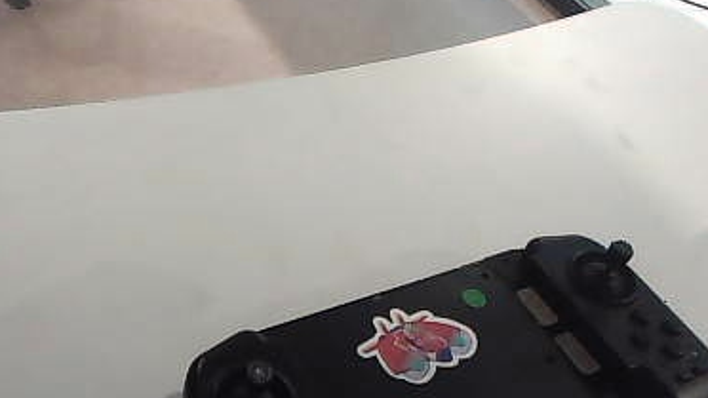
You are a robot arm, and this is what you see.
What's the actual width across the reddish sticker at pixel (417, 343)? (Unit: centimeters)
I'd put it at 3.6 cm.
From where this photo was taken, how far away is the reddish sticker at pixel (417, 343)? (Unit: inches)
About 13.8 in.
